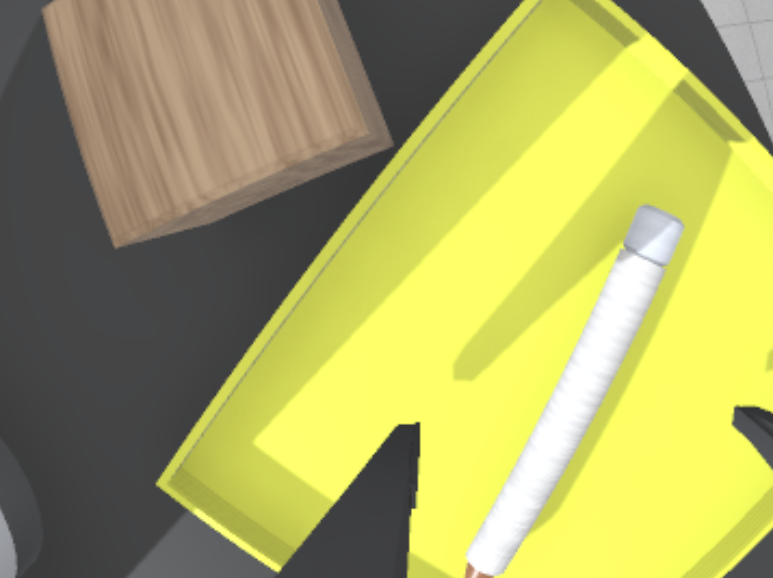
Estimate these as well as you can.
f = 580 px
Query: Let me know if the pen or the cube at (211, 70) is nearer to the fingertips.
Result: pen
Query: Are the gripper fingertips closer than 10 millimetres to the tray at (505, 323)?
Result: No.
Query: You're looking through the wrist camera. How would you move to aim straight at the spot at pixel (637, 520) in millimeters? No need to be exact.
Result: right by 17, down by 29
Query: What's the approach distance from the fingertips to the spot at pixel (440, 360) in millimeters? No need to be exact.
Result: 6
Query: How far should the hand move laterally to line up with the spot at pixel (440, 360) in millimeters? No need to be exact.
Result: left by 30
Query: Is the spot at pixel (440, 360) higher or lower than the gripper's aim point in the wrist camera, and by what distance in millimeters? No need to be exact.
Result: up by 13
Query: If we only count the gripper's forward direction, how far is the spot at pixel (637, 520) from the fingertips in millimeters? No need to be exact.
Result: 6
